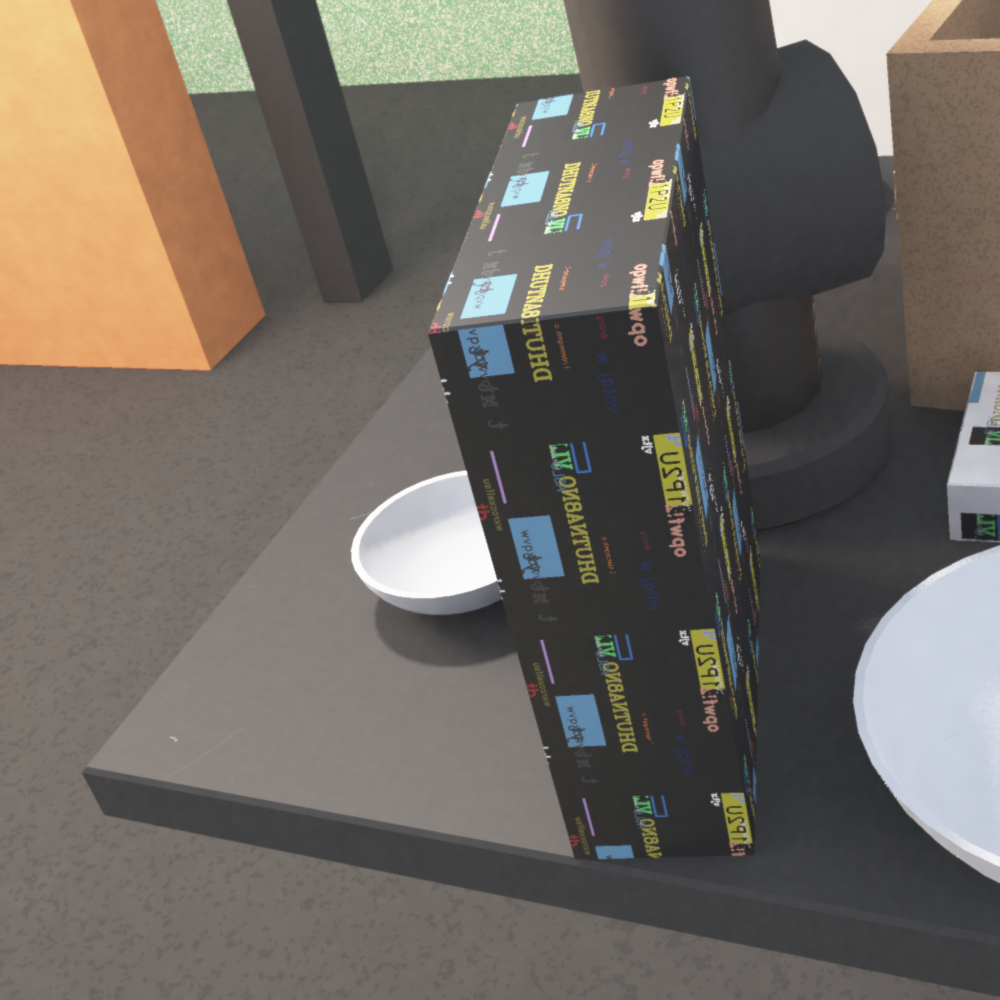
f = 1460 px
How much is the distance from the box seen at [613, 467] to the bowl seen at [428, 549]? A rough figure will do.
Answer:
Straight-line distance, the box seen at [613, 467] to the bowl seen at [428, 549]: 0.27 m.
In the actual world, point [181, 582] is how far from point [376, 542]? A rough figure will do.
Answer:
The estimated distance from point [376, 542] to point [181, 582] is 1.59 m.
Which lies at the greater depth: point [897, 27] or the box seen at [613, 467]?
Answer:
Between point [897, 27] and the box seen at [613, 467], the greater distance from the camera belongs to point [897, 27].
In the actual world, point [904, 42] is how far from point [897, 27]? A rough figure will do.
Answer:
Point [904, 42] and point [897, 27] are 0.68 m apart.
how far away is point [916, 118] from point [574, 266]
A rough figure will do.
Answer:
Straight-line distance, point [574, 266] to point [916, 118]: 0.27 m.
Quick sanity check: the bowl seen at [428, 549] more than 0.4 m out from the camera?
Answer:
Yes.
